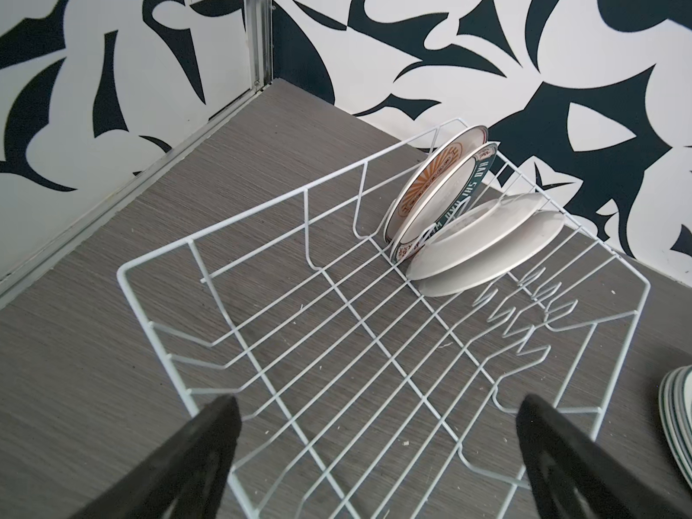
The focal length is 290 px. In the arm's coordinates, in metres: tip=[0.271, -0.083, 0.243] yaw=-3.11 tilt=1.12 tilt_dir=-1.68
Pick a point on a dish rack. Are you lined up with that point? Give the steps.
Dish rack: at (343, 332)
Where the gripper would land, going straight down: (301, 454)
Error right in the picture: about 0.034 m
Error up in the picture: about 0.113 m
Picture right, in the arm's axes = (cos(yaw), sin(yaw)) = (cos(-3.11), sin(-3.11)) = (-1.000, -0.032)
Picture up, in the arm's axes = (-sin(yaw), cos(yaw)) = (0.032, -1.000)
Move = error right * picture right + error up * picture up = 0.034 * (-1.000, -0.032) + 0.113 * (0.032, -1.000) = (-0.030, -0.114) m
Target = tip + move = (0.271, -0.083) + (-0.030, -0.114) = (0.241, -0.197) m
Length of the move = sqrt((-0.030)^2 + (-0.114)^2) = 0.118 m
Lined up (within 0.02 m)? 0.118 >= 0.02, so no
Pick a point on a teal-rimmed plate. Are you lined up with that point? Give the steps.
Teal-rimmed plate: at (477, 180)
Where the gripper would land, going straight down: (301, 454)
Error right in the picture: about 0.190 m
Error up in the picture: about 0.298 m
Picture right, in the arm's axes = (cos(yaw), sin(yaw)) = (cos(-3.11), sin(-3.11)) = (-1.000, -0.032)
Picture up, in the arm's axes = (-sin(yaw), cos(yaw)) = (0.032, -1.000)
Move = error right * picture right + error up * picture up = 0.190 * (-1.000, -0.032) + 0.298 * (0.032, -1.000) = (-0.180, -0.304) m
Target = tip + move = (0.271, -0.083) + (-0.180, -0.304) = (0.091, -0.387) m
Length of the move = sqrt((-0.180)^2 + (-0.304)^2) = 0.353 m
Lined up (within 0.02 m)? 0.353 >= 0.02, so no
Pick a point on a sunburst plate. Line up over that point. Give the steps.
Sunburst plate: at (431, 175)
Where the gripper would land, going straight down: (301, 454)
Error right in the picture: about 0.092 m
Error up in the picture: about 0.233 m
Picture right, in the arm's axes = (cos(yaw), sin(yaw)) = (cos(-3.11), sin(-3.11)) = (-1.000, -0.032)
Picture up, in the arm's axes = (-sin(yaw), cos(yaw)) = (0.032, -1.000)
Move = error right * picture right + error up * picture up = 0.092 * (-1.000, -0.032) + 0.233 * (0.032, -1.000) = (-0.085, -0.236) m
Target = tip + move = (0.271, -0.083) + (-0.085, -0.236) = (0.186, -0.319) m
Length of the move = sqrt((-0.085)^2 + (-0.236)^2) = 0.251 m
Already lined up (within 0.02 m)? 0.251 >= 0.02, so no
